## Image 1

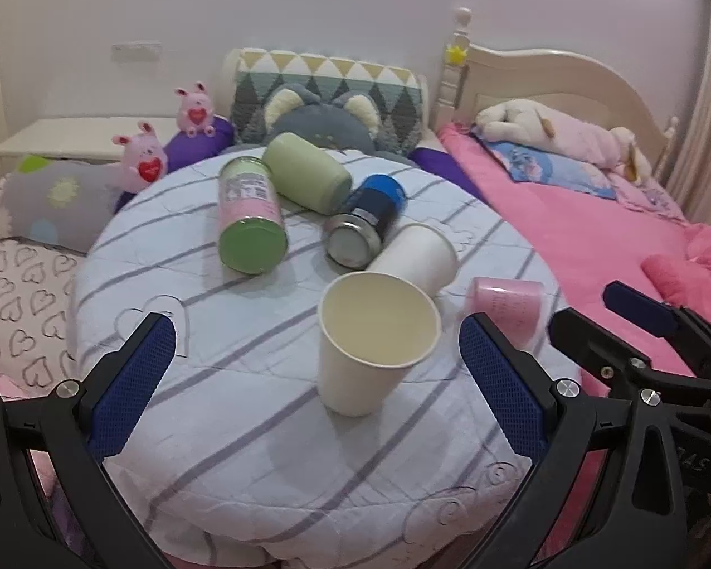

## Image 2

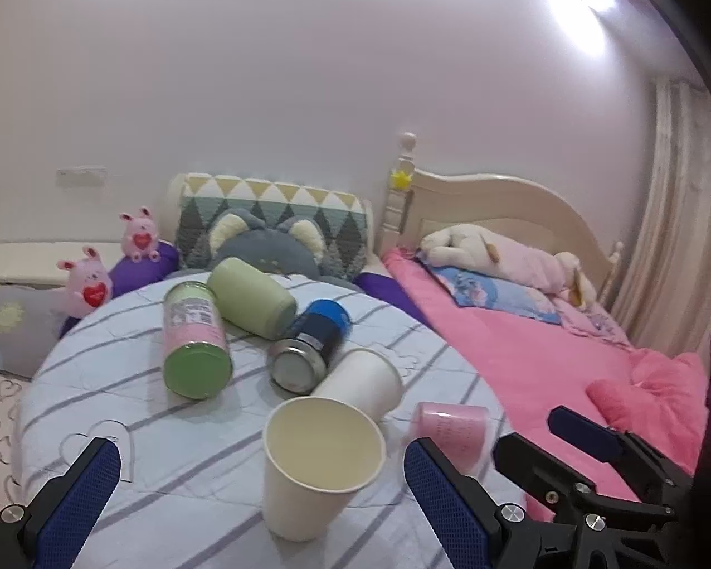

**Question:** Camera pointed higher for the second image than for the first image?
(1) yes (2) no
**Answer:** (1)

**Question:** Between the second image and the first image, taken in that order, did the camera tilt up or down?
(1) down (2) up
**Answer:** (1)

